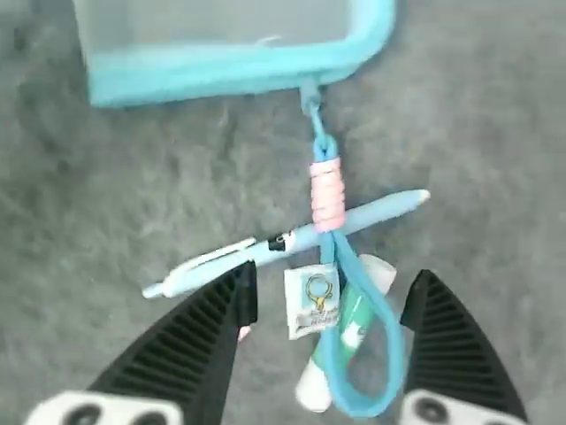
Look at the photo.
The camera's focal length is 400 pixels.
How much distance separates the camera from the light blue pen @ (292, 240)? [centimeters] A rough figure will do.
19 centimeters

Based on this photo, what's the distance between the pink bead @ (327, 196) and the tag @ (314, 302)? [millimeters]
50 millimeters

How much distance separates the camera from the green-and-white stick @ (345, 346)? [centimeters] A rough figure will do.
20 centimeters

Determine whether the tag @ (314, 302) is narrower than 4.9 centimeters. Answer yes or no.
Yes

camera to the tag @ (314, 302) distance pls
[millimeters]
186 millimeters

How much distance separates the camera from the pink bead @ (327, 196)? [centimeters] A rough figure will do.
18 centimeters

